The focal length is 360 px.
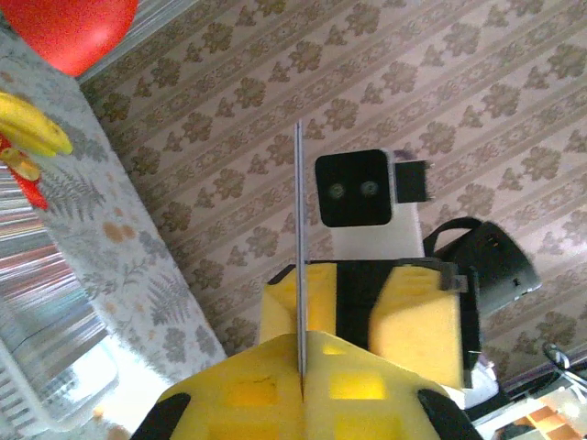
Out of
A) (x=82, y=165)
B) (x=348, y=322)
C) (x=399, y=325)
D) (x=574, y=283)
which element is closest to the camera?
(x=399, y=325)

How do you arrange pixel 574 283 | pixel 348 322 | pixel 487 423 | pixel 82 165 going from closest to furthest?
1. pixel 348 322
2. pixel 487 423
3. pixel 82 165
4. pixel 574 283

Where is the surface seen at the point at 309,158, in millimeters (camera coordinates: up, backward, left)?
(127, -725, -26)

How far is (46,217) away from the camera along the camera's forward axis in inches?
17.85

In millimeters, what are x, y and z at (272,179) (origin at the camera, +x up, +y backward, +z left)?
(85, -735, 49)

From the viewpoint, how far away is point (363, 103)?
0.71 meters

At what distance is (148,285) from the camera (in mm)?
575

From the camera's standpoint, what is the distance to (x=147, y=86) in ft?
2.54

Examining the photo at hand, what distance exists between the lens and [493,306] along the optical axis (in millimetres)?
236

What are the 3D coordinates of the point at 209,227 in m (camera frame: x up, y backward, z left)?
(-0.015, -0.753, 0.183)

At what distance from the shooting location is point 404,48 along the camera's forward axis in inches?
27.64

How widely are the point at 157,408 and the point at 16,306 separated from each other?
31.7 cm

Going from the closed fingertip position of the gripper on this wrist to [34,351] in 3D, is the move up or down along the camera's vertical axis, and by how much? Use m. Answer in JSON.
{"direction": "down", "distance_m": 0.073}

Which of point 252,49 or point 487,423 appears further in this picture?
point 252,49

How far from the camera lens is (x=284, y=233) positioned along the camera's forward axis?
2.399 feet

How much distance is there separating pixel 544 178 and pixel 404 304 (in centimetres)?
71.1

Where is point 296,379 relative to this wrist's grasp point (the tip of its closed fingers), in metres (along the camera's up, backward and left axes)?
(0.004, 0.026, 0.002)

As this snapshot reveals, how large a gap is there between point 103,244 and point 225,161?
1.002 feet

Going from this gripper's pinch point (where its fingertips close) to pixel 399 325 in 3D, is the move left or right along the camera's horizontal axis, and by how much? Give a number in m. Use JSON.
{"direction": "right", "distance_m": 0.030}

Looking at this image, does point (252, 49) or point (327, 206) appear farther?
point (252, 49)

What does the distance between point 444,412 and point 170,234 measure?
2.516 feet

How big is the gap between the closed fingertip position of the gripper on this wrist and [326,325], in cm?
6.0

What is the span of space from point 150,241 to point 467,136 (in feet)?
2.07

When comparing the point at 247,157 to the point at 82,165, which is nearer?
the point at 82,165

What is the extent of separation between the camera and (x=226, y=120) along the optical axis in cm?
74.9

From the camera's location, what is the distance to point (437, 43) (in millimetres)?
694

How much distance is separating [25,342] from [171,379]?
0.26 m
